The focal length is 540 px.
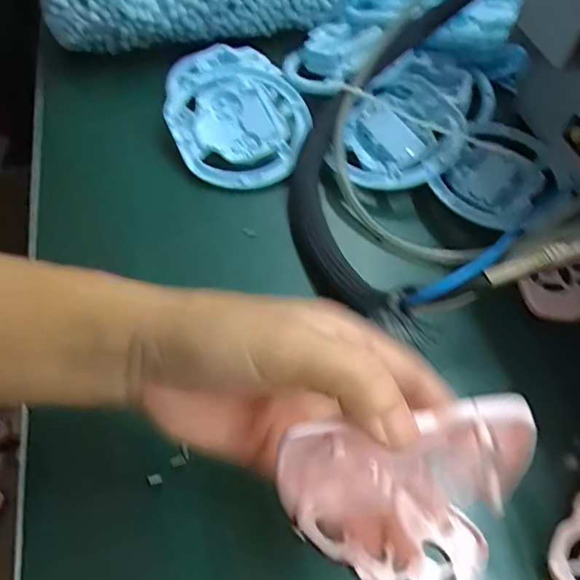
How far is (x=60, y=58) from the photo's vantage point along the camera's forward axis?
0.460m

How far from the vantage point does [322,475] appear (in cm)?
19.9

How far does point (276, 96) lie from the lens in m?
0.443

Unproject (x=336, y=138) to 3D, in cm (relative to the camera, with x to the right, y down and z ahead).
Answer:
(3.4, -11.2, 39.4)

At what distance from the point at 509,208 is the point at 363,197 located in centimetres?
10.4

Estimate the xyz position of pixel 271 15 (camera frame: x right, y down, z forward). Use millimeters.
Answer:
(-17, -246, 481)

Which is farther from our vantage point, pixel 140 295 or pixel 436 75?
pixel 436 75

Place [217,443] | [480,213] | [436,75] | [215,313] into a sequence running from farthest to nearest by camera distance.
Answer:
[436,75]
[480,213]
[217,443]
[215,313]

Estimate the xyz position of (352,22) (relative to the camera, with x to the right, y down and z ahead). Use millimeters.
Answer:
(54, -233, 469)

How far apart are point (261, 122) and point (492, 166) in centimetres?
17.9

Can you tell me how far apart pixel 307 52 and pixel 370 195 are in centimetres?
14.9

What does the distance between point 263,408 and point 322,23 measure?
0.405 meters

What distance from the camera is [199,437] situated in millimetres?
214

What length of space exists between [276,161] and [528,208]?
0.184 meters

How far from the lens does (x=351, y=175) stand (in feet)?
1.268

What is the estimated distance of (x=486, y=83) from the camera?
1.456 ft

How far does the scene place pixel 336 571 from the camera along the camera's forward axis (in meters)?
0.258

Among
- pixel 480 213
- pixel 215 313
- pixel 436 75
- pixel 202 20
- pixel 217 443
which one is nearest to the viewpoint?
pixel 215 313

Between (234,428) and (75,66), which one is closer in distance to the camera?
(234,428)

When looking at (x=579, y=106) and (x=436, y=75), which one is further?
(x=436, y=75)

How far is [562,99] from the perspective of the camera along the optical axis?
383 millimetres

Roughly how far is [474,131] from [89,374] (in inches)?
13.54

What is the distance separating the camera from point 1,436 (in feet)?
3.050
